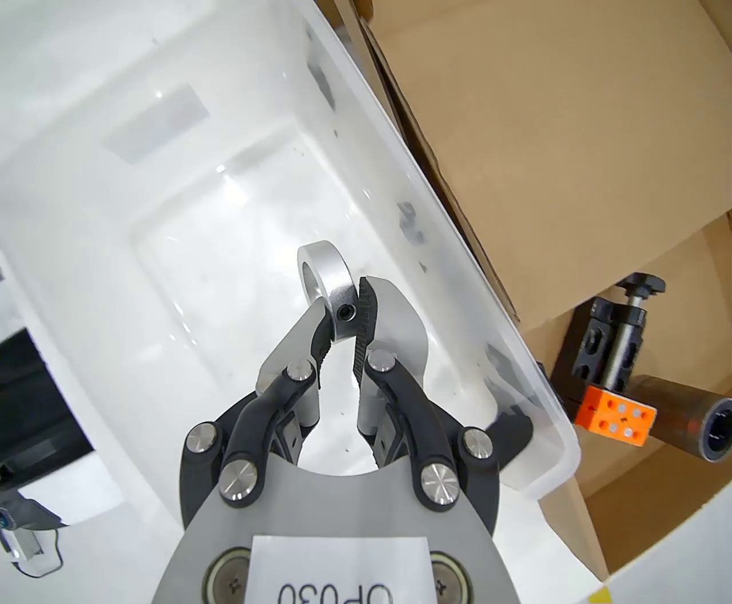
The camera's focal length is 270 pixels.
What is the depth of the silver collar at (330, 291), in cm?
12.2
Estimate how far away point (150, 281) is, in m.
0.22
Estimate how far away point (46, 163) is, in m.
0.21
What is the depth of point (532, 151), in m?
0.16
